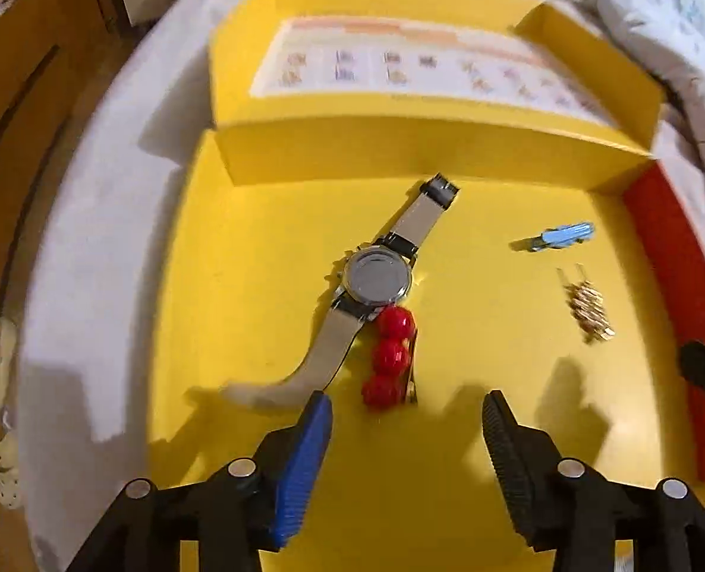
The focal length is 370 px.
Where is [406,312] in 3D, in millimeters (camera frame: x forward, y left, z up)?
(184, -27, -13)

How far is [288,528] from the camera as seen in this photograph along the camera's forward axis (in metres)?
0.068

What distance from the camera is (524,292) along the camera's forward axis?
204 millimetres

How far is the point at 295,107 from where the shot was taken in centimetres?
20.1

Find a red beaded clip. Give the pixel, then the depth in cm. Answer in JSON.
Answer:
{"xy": [393, 357], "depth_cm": 17.4}

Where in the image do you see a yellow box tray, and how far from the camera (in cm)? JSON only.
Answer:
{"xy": [257, 288], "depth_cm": 20.9}

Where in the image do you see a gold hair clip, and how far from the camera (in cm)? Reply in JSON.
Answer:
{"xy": [589, 306], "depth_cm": 19.4}

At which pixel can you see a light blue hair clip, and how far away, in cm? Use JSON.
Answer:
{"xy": [563, 235], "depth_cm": 21.0}

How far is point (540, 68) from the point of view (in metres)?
0.263

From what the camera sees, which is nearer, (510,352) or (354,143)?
(510,352)

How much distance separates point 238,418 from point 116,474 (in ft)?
0.293

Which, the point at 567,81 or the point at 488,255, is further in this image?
the point at 567,81

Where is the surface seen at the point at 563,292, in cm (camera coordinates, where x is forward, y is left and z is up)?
(20.4, -13.2, -0.3)

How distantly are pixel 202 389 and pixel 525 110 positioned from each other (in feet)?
0.864

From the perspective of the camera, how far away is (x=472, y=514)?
15.2cm

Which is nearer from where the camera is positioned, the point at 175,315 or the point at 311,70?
the point at 175,315

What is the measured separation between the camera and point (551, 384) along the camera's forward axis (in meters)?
0.179

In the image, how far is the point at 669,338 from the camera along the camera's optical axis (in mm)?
191

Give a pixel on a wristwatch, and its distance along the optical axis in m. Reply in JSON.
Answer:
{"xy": [378, 277], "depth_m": 0.196}

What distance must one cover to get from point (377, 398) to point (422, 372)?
0.102 ft

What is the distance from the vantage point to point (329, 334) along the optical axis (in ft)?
0.619

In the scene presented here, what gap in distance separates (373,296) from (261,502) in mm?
132
